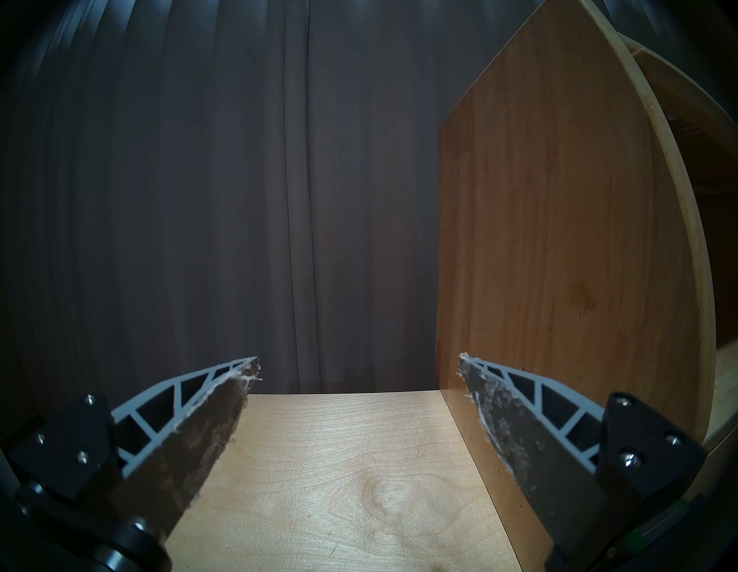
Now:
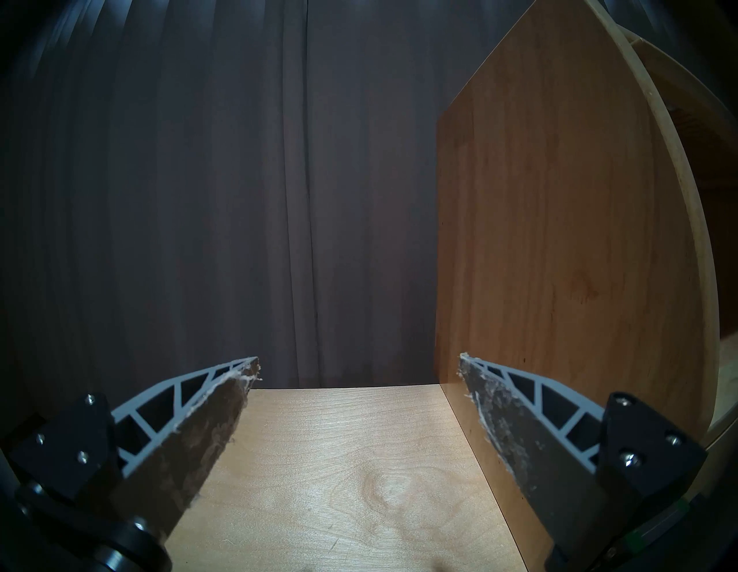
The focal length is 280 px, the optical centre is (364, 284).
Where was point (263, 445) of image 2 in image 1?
[263, 450]
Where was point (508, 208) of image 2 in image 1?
[507, 218]
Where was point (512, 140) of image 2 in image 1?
[512, 150]
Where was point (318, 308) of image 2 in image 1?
[319, 312]
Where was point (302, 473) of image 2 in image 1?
[302, 479]
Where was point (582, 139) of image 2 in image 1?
[582, 151]
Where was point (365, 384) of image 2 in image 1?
[366, 388]
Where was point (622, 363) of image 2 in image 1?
[619, 375]
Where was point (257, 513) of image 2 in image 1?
[257, 518]
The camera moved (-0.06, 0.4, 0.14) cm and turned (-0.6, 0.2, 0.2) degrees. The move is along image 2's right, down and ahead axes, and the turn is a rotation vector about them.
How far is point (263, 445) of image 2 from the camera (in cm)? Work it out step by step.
In image 1: (263, 450)
Lens distortion: too large to triangulate
Depth ≈ 30.5 cm
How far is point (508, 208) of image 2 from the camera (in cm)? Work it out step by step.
In image 1: (507, 218)
Lens distortion: small
Corrected for the turn = (507, 218) rotated by (0.6, -0.2, -0.2) degrees = (506, 215)
Shift in y = 215 - 208 = 7 px, too small to triangulate
Depth ≈ 20.9 cm
